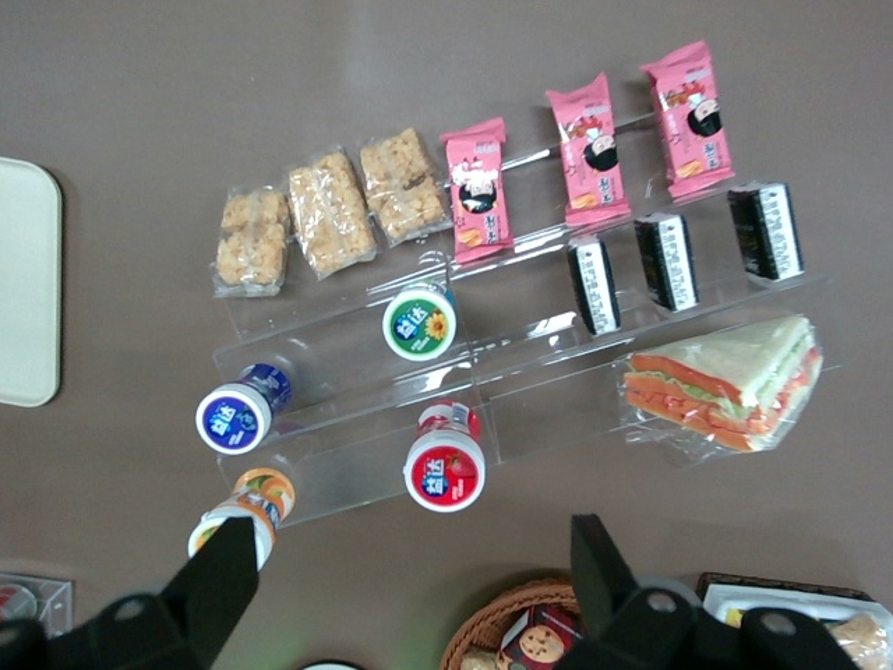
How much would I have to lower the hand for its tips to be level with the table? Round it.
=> 43 cm
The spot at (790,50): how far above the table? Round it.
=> 0 cm
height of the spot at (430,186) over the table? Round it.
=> 5 cm
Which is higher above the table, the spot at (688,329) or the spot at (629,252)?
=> the spot at (688,329)
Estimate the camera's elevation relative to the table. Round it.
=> 56 cm
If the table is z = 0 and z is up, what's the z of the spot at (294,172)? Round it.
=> 2 cm
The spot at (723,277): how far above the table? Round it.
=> 3 cm
